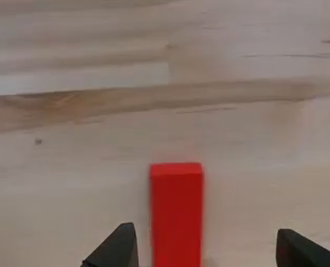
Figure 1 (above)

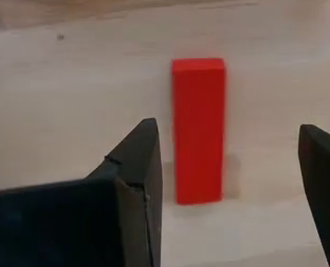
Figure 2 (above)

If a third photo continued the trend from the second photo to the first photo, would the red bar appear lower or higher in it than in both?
lower
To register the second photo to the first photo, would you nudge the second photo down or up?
down
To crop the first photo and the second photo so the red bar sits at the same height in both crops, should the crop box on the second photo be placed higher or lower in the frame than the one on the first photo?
higher
